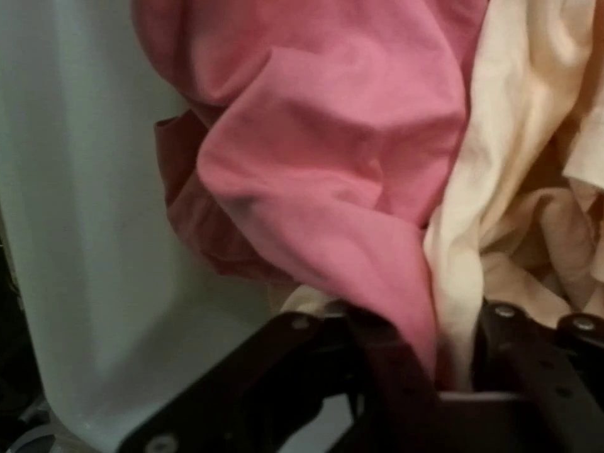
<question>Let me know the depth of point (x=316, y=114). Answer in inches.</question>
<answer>4.8</answer>
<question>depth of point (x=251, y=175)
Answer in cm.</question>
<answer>12.7</answer>
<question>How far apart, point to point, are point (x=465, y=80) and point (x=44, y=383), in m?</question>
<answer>0.231</answer>
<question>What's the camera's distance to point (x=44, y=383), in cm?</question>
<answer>23.1</answer>
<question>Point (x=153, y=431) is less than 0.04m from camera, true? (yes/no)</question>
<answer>no</answer>
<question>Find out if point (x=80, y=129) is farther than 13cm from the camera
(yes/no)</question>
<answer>yes</answer>
